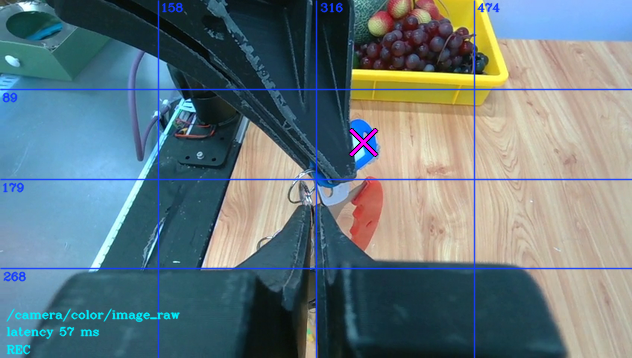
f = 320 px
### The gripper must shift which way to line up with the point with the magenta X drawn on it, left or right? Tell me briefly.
It's right for the point with the magenta X drawn on it.

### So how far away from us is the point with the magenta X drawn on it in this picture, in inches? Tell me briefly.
The depth is 6.3 inches.

